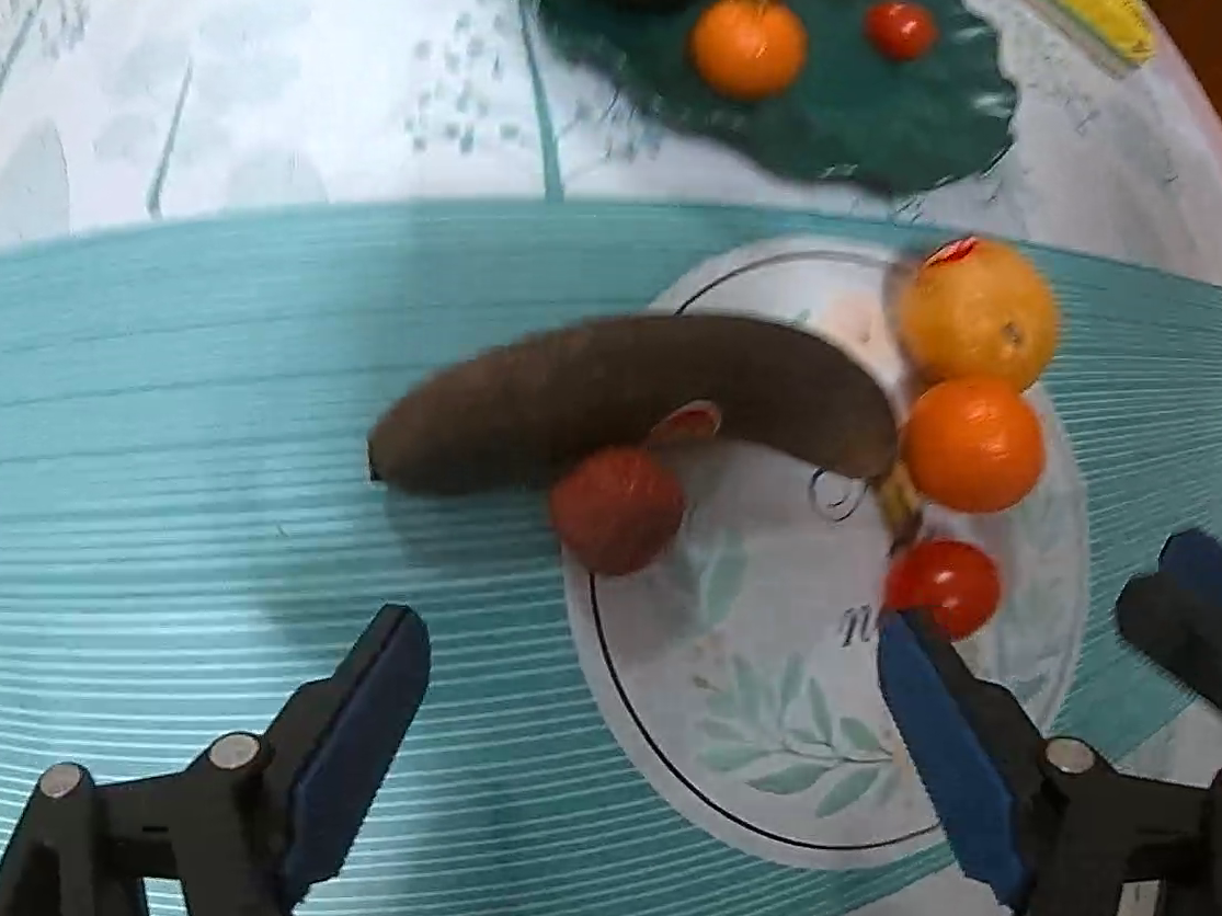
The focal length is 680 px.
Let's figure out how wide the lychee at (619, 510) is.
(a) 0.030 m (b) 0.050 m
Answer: a
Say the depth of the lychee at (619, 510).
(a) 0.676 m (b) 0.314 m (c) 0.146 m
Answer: c
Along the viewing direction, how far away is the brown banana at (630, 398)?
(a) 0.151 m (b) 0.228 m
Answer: a
